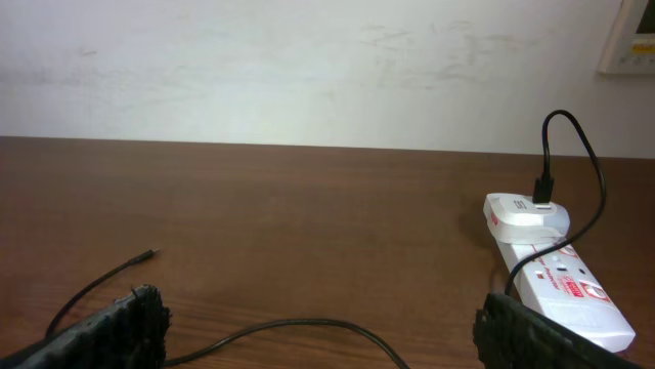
Question: With the surface at <197, 295> as zero, what's the depth of the surface at <218, 189>?
Answer: approx. 187 millimeters

Question: With the surface at <185, 260> as zero, what's the depth of the surface at <168, 19>?
Answer: approx. 203 millimeters

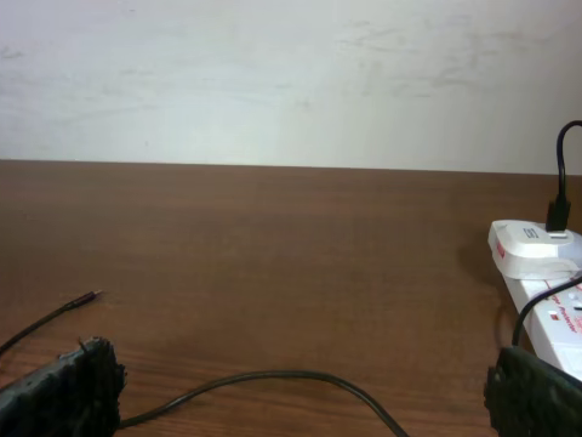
Question: With the surface at <110, 328> as zero, what's the depth of the surface at <207, 276>?
Answer: approx. 58 millimeters

Question: With the surface at <309, 321> as zero, what's the depth of the surface at <152, 187>?
Answer: approx. 254 millimeters

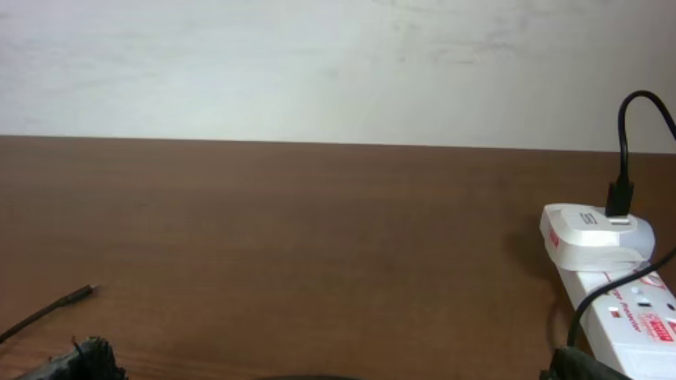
Question: With the surface at <653, 268> as zero, what's the depth of the surface at <483, 91>?
Answer: approx. 242 millimeters

Question: With the surface at <339, 300> as zero, what's the depth of the surface at <613, 129>?
Answer: approx. 225 millimeters

